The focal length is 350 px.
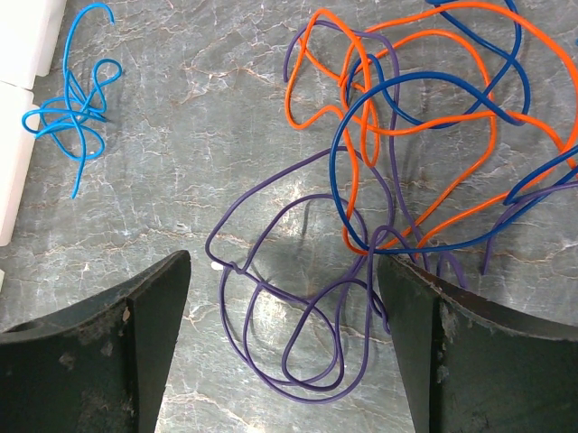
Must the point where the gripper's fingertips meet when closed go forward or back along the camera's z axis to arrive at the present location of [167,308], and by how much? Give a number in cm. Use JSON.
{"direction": "back", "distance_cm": 2.7}

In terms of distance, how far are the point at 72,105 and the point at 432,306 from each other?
23.9cm

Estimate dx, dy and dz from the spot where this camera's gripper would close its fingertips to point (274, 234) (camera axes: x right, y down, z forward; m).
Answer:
(-0.004, -0.010, 0.028)

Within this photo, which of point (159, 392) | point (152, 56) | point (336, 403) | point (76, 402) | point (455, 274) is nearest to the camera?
point (76, 402)

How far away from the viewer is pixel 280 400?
17.9 centimetres

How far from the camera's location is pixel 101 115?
217 mm

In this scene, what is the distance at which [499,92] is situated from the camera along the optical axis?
14.0cm

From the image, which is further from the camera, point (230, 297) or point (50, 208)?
point (50, 208)

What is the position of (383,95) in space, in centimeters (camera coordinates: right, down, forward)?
(4.3, -5.4, 15.7)

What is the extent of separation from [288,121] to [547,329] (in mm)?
135

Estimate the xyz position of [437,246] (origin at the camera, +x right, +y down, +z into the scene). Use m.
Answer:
(0.064, 0.013, 0.149)

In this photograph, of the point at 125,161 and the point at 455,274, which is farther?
the point at 125,161

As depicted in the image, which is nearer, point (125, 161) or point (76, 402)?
point (76, 402)

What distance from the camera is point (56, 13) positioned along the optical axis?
0.21 m

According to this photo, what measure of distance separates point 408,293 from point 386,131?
69mm

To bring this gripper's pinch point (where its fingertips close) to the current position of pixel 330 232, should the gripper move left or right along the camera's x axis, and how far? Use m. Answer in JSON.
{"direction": "right", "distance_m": 0.023}

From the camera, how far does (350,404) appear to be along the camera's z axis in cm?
16.6

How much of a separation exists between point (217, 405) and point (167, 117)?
0.16m

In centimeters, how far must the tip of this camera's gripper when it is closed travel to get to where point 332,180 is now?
4.1

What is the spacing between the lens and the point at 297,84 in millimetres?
171

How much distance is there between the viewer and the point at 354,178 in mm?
151

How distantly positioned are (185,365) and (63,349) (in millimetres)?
147

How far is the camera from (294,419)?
0.578ft

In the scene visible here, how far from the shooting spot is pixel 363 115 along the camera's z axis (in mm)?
153

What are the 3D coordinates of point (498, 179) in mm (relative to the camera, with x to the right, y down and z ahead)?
(85, -15, 141)

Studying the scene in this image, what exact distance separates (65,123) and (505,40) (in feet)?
0.79

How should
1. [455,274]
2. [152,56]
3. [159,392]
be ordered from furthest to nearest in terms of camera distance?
[152,56]
[455,274]
[159,392]
